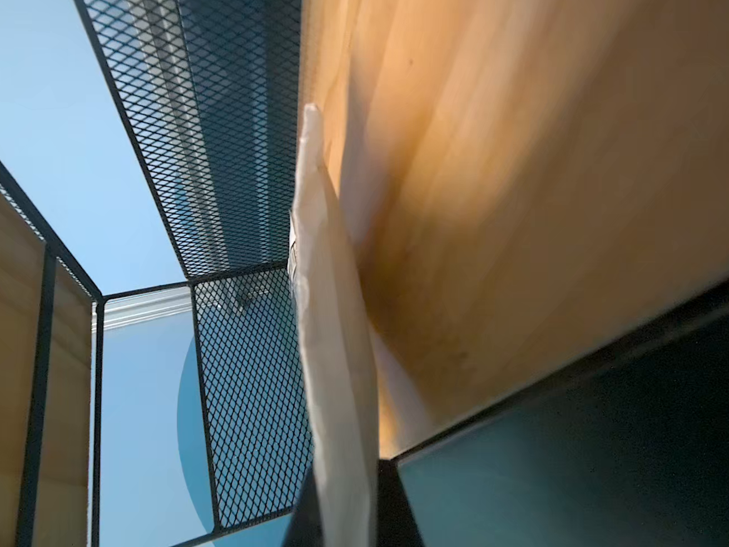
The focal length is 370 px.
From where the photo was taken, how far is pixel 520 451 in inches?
3.85

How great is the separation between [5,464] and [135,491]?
523 millimetres

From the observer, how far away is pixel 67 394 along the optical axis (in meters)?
0.194

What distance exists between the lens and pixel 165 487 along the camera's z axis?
56.4cm

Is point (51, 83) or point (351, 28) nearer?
point (351, 28)

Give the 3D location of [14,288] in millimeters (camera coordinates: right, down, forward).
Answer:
(-171, 7, 169)

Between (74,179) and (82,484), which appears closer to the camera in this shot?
(82,484)

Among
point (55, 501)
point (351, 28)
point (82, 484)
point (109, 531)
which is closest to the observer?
point (351, 28)

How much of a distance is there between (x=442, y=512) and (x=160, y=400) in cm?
61.5

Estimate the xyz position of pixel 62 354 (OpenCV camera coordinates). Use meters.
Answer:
(-0.171, 0.043, 0.197)

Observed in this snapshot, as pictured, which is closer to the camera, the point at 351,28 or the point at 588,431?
the point at 588,431

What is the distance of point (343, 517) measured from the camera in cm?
6.6

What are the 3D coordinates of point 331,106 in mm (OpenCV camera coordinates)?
(-13, -57, 138)

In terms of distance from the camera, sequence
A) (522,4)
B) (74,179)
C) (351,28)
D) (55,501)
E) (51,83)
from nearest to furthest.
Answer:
(522,4)
(351,28)
(55,501)
(51,83)
(74,179)

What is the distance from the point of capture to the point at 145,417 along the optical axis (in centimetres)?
59.8

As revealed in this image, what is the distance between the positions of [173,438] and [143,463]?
2.11 inches

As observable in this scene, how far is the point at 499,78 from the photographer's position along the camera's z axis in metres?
0.064

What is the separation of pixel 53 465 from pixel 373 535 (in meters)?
0.194

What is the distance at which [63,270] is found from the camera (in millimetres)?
213

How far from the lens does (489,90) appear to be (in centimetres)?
6.7

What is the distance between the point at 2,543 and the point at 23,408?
5.1cm

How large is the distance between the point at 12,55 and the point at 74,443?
1.040ft

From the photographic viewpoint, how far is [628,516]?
0.073 meters
